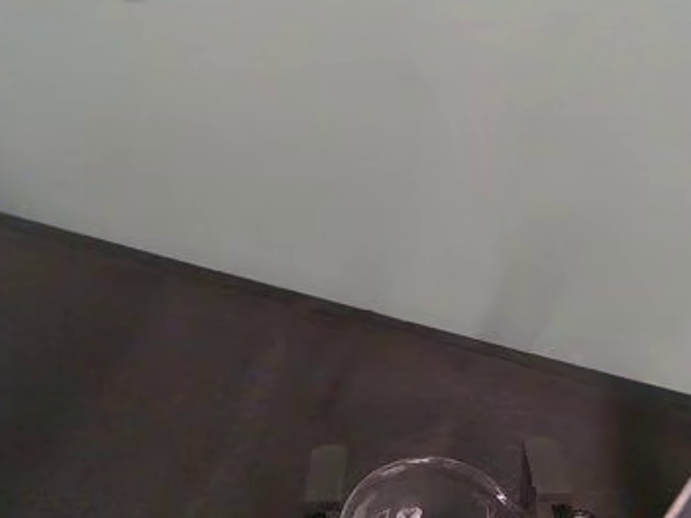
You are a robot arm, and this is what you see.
The spot at (x=680, y=134) has a depth from the camera of 50.5 cm.
The spot at (x=554, y=208) has a depth from the camera of 57.7 cm.
The spot at (x=124, y=265) has a depth from the camera of 31.7 cm.
